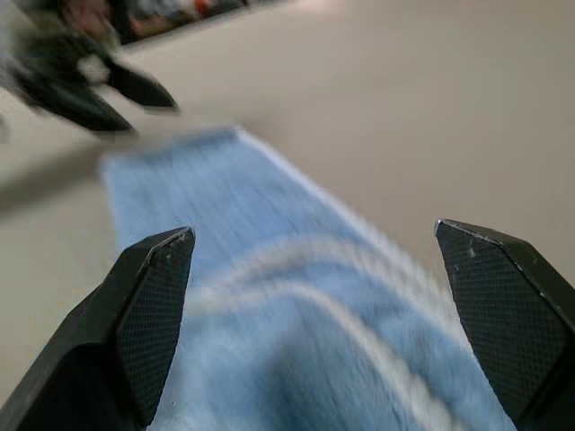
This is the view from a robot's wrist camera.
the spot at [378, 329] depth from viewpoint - 121 mm
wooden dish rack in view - 0
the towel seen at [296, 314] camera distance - 133 mm
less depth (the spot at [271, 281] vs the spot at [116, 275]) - the spot at [116, 275]
